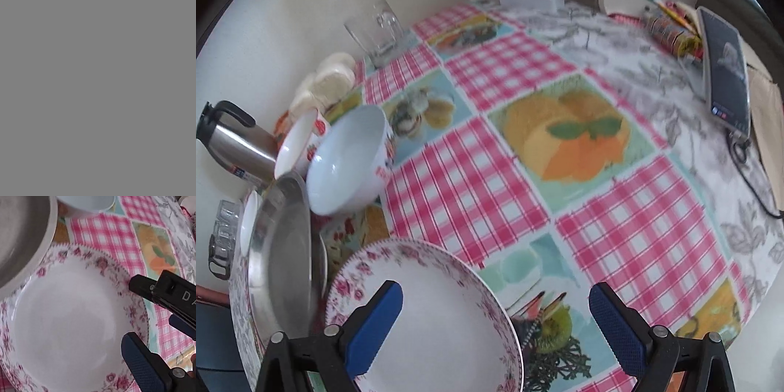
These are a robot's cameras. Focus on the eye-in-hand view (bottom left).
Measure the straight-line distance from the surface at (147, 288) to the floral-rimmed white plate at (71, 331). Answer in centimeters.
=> 9.2 centimeters
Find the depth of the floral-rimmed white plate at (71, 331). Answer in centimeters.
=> 19.9 centimeters
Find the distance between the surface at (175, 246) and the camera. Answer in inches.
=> 15.3 inches
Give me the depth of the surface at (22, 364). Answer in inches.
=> 6.2 inches
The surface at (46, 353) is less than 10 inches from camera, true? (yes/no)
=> yes
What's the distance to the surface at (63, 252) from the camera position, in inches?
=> 7.7 inches
